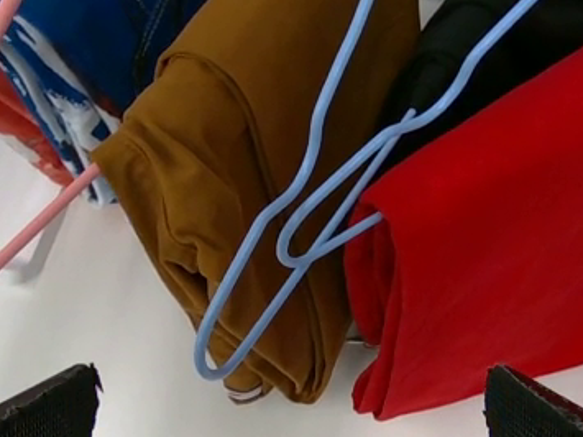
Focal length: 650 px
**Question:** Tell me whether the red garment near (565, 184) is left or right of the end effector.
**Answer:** Right.

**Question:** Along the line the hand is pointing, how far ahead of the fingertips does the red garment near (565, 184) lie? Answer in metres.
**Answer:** ~0.122 m.

